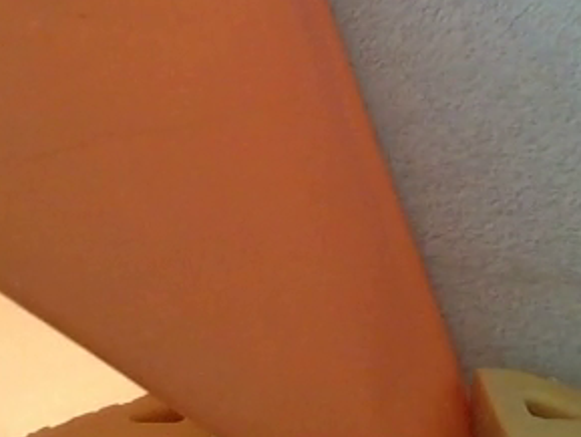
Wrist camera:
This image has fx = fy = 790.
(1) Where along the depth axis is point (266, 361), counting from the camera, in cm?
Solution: 7.7 cm
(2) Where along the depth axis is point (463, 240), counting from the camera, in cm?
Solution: 9.2 cm
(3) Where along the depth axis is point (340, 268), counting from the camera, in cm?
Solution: 8.2 cm
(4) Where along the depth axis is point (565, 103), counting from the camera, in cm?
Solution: 8.0 cm
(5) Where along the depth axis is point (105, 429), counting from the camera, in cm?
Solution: 8.1 cm
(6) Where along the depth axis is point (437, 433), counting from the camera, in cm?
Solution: 8.8 cm
